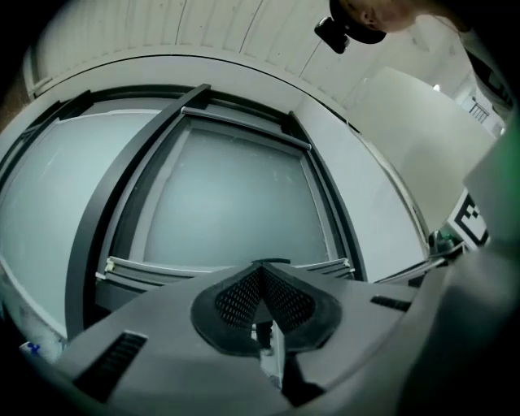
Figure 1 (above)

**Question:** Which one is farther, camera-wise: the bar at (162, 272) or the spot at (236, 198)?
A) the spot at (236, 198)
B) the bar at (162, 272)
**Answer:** A)

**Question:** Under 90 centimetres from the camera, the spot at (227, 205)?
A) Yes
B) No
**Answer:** A)

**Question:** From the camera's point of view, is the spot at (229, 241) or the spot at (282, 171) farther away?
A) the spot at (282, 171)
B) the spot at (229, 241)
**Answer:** A)

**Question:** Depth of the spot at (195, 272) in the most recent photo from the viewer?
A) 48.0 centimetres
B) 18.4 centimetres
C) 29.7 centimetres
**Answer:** C)

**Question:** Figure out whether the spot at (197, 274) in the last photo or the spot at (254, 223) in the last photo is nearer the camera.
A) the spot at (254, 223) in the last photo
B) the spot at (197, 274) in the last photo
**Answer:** B)

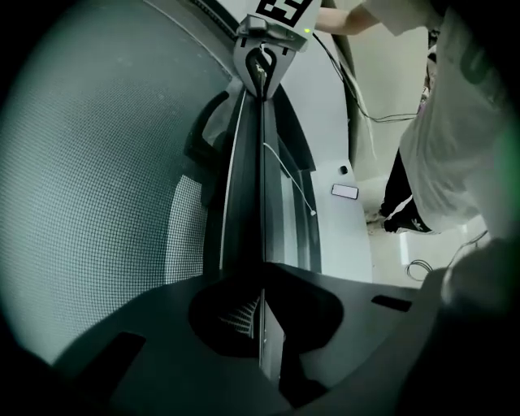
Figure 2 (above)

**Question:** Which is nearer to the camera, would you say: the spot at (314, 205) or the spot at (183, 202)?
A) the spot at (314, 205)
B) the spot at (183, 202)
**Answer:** B)

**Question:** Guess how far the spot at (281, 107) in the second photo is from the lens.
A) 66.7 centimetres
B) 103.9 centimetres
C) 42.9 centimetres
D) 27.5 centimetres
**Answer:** C)

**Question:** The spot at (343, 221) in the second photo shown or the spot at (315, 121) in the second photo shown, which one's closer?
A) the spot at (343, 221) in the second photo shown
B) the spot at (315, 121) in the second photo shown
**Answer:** B)

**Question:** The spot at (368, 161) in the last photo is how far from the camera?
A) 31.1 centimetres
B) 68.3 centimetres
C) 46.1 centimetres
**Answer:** B)

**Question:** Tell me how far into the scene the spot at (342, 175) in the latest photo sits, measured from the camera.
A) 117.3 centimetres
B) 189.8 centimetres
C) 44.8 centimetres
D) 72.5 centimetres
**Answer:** D)

